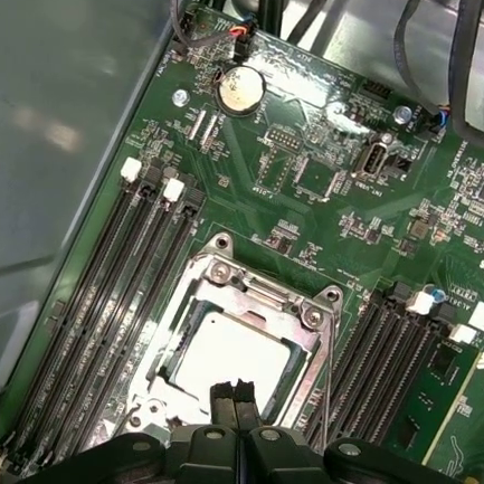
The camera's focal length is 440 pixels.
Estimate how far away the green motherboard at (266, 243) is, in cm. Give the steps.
Physical span: about 17.3 cm
Edges: (264, 415), (270, 37)
Span in the image = sqrt((270 - 264)^2 + (415 - 37)^2) = 378 px
Distance = focal length * physical span / span in the image = 440 * 17.3 / 378 = 20.1 cm
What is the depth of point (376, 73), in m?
0.214
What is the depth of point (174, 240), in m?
0.205
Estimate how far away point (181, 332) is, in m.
0.205
